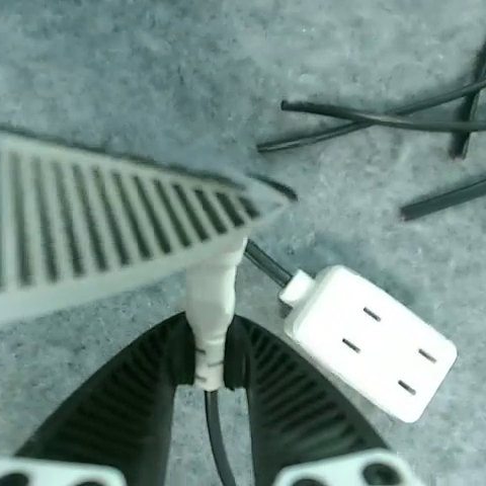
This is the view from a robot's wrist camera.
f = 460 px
Set the gripper width for the white socket seen at (373, 344): how wide is it, in meters? Round it. -> 0.03 m.
In the real world, how long is the white socket seen at (373, 344), in meters? Round it. -> 0.05 m.
The white socket seen at (373, 344) — depth, in meters? Round it. -> 0.14 m.
What's the depth of the white plug seen at (215, 289) in this frame, in meters? Round it. -> 0.09 m.
